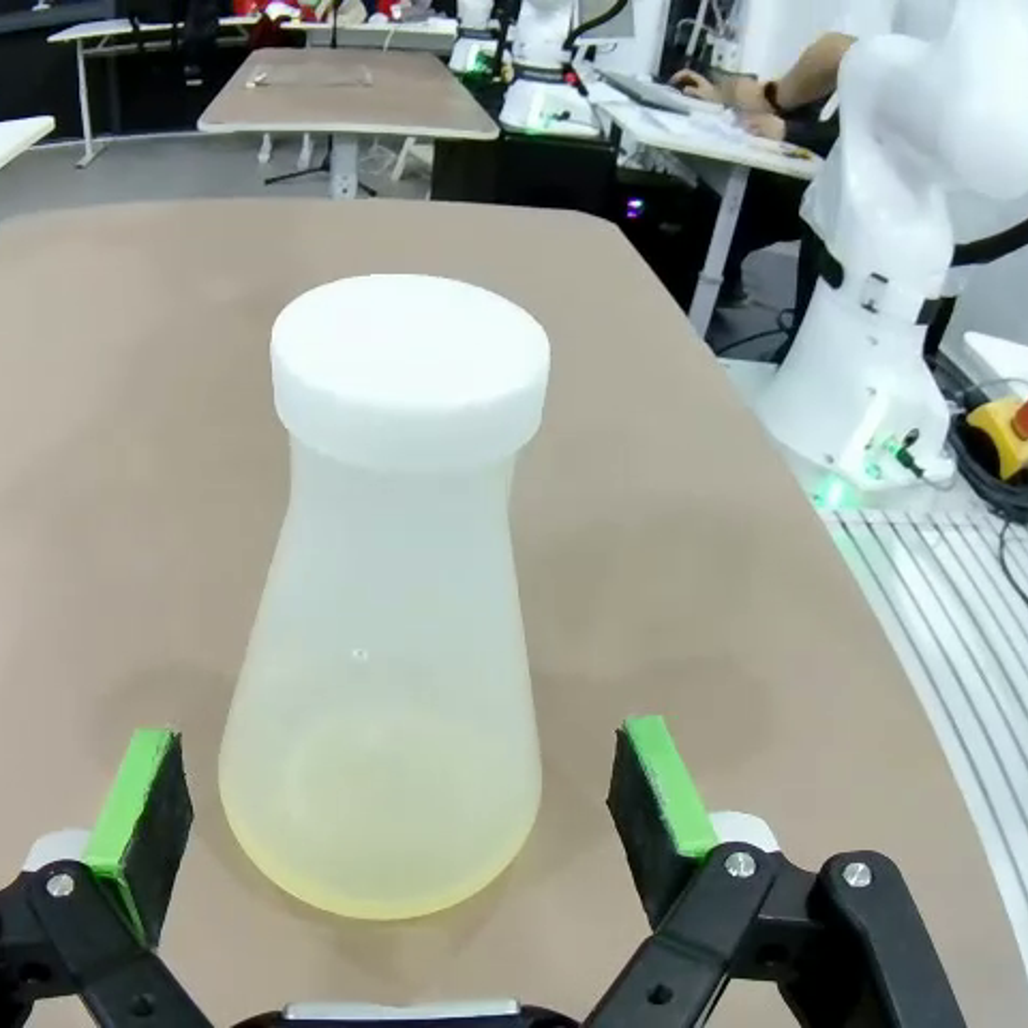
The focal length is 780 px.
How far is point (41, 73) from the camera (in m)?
3.637
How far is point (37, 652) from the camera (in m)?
0.285
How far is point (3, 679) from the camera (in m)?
0.272
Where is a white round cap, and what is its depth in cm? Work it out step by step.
Position in the image: (407, 373)
Edge pixels: (273, 372), (547, 372)
Size in pixels = 547 - 273 = 274 px
Physical size ≈ 4.8 cm
Distance = focal length · physical size / size in pixels = 780 · 4.8 / 274 = 13.7 cm
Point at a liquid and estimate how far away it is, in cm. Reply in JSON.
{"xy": [373, 812], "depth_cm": 18.3}
